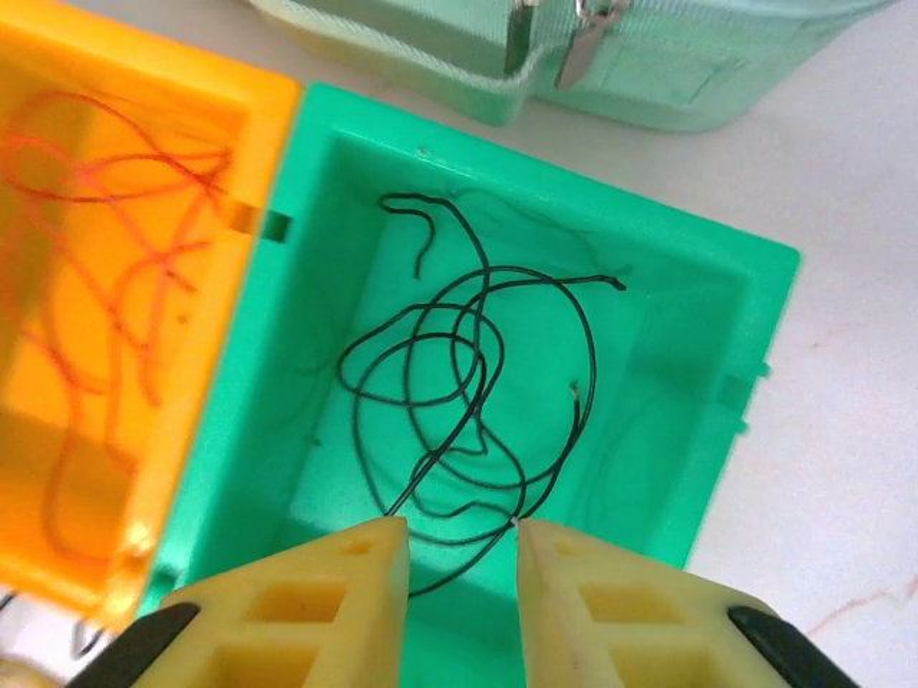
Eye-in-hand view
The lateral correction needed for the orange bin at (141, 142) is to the left.
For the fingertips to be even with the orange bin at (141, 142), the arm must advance 14.9 cm.
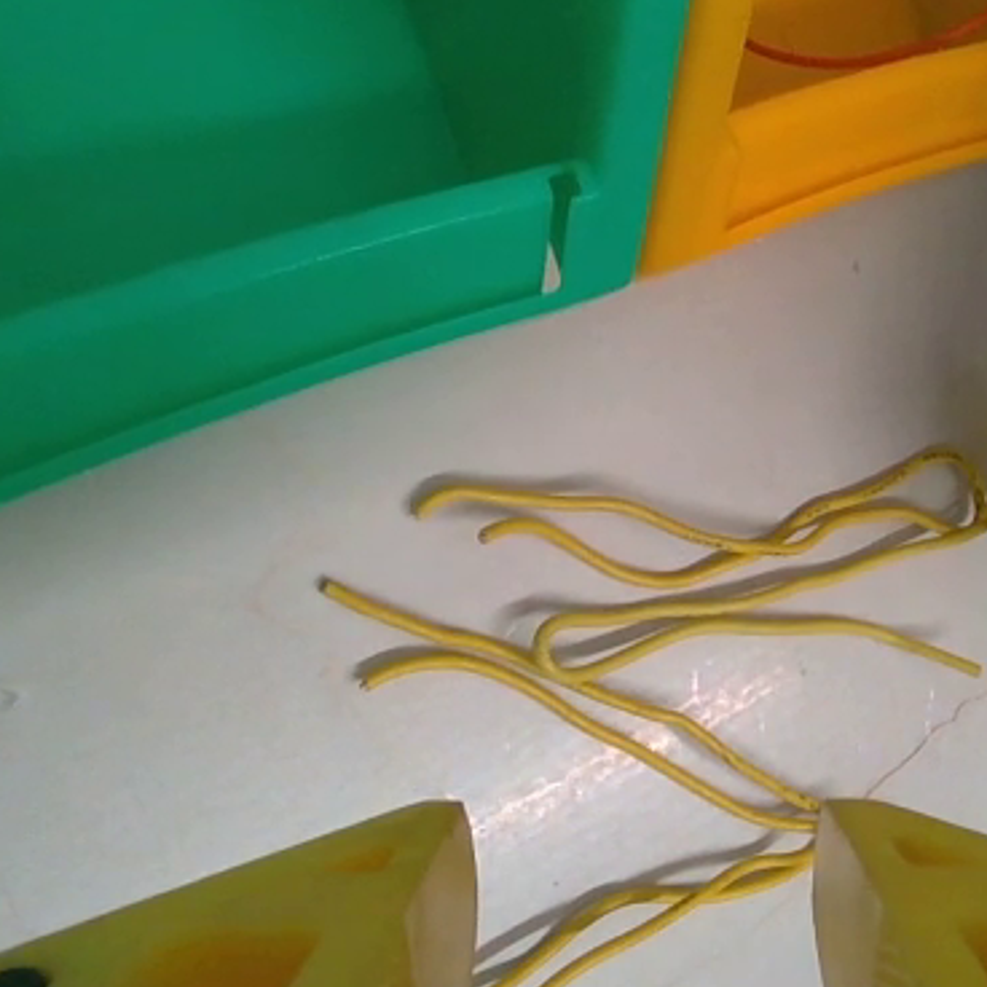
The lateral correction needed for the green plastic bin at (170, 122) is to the left.
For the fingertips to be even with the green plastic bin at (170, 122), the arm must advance 10.8 cm.
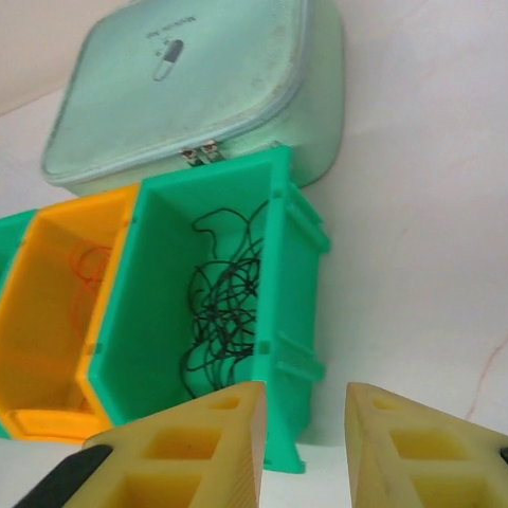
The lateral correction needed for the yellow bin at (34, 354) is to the left.
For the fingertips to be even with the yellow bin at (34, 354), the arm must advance 18.7 cm.
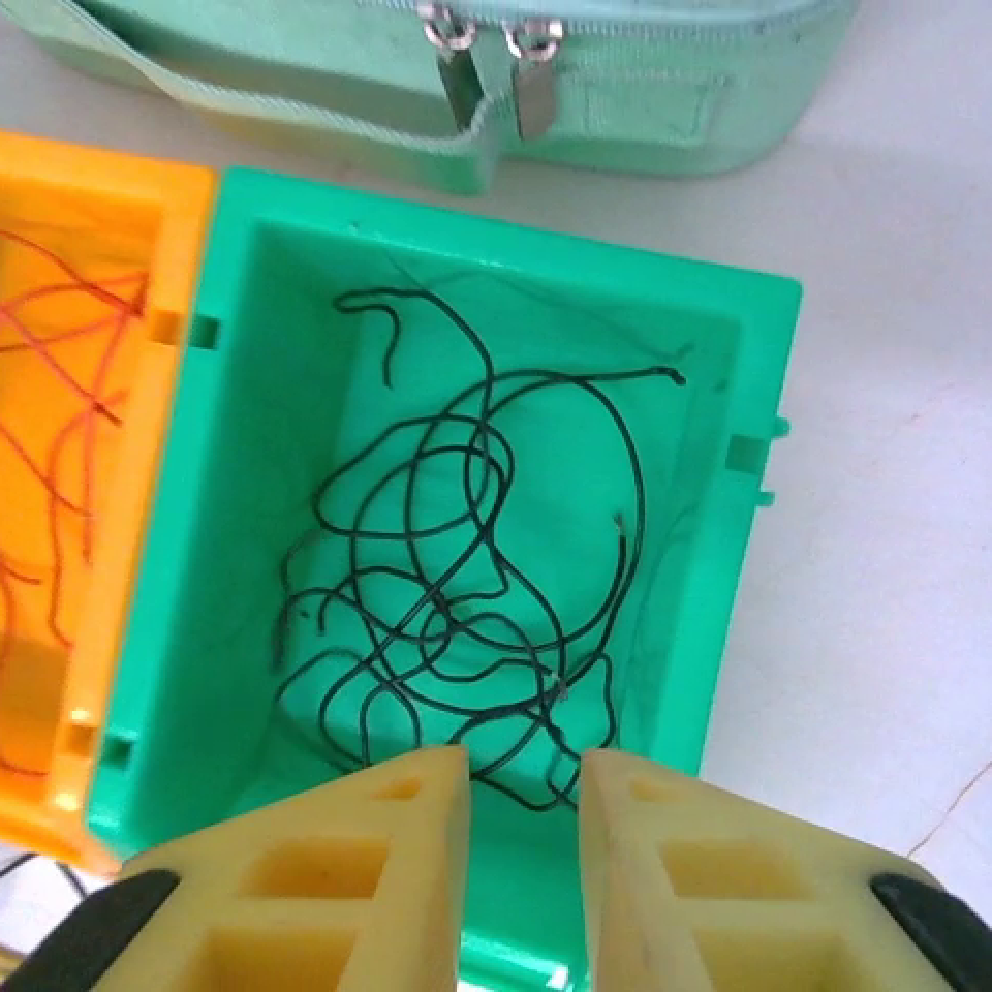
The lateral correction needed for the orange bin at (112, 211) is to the left.
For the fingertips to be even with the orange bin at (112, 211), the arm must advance 12.4 cm.
